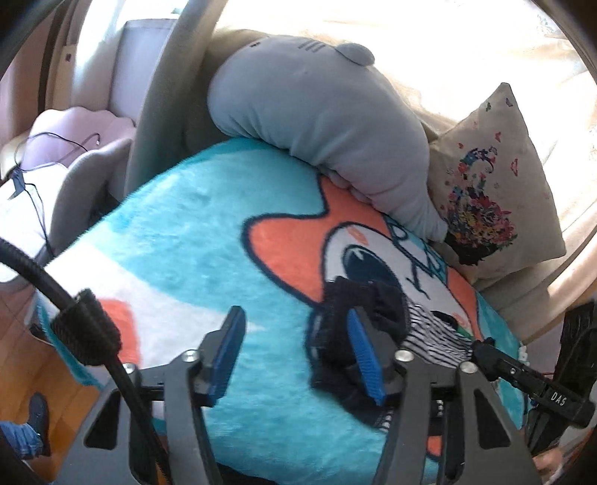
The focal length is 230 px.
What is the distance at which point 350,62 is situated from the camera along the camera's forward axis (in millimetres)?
222

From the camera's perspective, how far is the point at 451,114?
31.2 cm

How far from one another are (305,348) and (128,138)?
2.179 ft

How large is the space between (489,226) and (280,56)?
418 millimetres

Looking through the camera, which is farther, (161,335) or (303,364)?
(303,364)

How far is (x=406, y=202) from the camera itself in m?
0.326

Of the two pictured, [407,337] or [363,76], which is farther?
[363,76]

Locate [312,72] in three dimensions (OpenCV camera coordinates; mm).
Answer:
(19, -226, 225)

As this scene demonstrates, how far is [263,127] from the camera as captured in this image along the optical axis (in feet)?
0.961

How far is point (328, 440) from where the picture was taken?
121mm

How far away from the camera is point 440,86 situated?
296mm

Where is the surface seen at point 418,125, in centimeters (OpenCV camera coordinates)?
(17.8, -18.4, 26.5)

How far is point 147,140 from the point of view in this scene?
0.319 metres

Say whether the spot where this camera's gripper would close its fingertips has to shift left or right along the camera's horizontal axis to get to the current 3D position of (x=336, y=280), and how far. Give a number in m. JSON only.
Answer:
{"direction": "right", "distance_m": 0.032}

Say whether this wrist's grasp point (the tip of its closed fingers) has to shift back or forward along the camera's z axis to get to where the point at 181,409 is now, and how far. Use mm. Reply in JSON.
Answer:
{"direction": "back", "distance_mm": 82}

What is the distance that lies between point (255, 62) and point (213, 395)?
35.9cm

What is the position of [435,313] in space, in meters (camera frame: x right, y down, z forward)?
(0.190, 0.087, 0.264)

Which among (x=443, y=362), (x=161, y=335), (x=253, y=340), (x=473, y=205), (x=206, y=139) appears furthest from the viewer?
(x=206, y=139)

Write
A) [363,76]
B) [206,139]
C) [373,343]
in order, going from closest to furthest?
[373,343]
[363,76]
[206,139]

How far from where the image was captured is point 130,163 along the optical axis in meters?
0.335

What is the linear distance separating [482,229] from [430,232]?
103 millimetres

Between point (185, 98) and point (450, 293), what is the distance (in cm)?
62.4

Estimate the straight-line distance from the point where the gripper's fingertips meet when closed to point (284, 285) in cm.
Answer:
5.8

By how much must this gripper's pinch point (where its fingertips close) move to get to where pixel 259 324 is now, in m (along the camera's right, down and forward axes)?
(-0.027, 0.018, 0.027)

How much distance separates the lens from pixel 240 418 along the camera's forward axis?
4.34 inches

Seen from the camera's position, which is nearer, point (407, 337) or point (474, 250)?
point (407, 337)

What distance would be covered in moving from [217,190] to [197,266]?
8.9 cm
